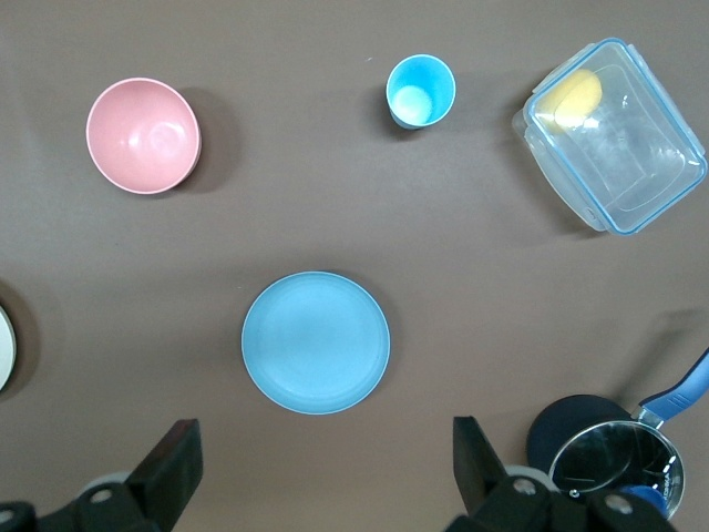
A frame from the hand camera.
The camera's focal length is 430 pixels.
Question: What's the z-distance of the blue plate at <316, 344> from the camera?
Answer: 594mm.

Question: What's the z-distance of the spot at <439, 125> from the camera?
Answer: 555mm.

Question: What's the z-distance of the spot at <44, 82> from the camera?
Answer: 554mm.

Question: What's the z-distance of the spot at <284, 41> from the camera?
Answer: 543mm.

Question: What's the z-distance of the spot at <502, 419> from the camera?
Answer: 609mm.

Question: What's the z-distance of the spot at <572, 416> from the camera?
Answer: 561mm.

